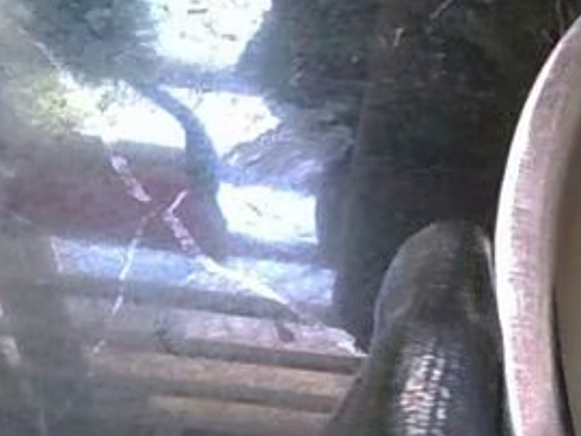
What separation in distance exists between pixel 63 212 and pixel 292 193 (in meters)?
0.035

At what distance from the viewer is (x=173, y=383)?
122 mm

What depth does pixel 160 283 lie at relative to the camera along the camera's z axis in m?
0.132

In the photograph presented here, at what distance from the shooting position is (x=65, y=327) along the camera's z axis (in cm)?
12.6

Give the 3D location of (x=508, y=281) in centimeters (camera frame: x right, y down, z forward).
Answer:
(2.2, 0.6, 8.4)

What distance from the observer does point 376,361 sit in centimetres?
7.4

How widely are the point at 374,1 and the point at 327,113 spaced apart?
3.6cm

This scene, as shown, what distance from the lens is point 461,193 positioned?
0.146 m

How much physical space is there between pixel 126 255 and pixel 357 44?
0.214 ft

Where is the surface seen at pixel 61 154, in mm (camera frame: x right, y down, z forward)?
(-36, -10, 147)

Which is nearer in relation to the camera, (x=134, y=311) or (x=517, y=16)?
(x=134, y=311)

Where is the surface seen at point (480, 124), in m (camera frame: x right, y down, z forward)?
(0.035, -0.017, 0.157)

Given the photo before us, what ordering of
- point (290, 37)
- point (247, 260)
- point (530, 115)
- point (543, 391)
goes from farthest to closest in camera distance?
point (290, 37), point (247, 260), point (530, 115), point (543, 391)

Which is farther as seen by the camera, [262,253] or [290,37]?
[290,37]

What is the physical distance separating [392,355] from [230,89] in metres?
0.096

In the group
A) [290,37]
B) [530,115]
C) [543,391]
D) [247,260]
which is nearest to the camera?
[543,391]

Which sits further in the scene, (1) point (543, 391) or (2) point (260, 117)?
(2) point (260, 117)

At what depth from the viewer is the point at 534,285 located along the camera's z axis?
83mm

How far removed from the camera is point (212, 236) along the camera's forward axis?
13.8 centimetres

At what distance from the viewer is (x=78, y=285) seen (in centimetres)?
13.1

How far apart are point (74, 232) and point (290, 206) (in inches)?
1.29

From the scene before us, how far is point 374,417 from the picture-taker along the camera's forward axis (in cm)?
6.5

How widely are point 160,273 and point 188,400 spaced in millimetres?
22
